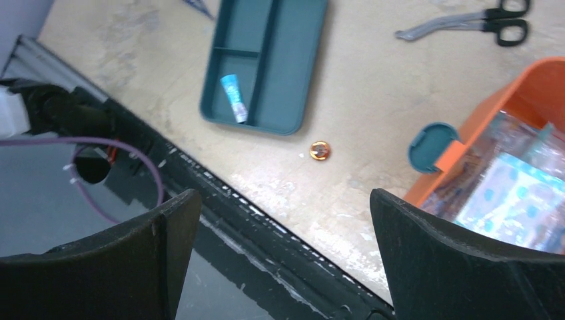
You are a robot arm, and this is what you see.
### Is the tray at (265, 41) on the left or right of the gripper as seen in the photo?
Left for the tray at (265, 41).

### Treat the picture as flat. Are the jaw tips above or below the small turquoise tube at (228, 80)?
The jaw tips appear below the small turquoise tube at (228, 80) in the picture.

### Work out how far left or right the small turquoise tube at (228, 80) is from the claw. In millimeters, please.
Probably 87 millimeters left.

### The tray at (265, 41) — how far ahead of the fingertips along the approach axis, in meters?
Approx. 0.309 meters.

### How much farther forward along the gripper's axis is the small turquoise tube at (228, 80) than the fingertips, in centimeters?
28.7 centimeters.

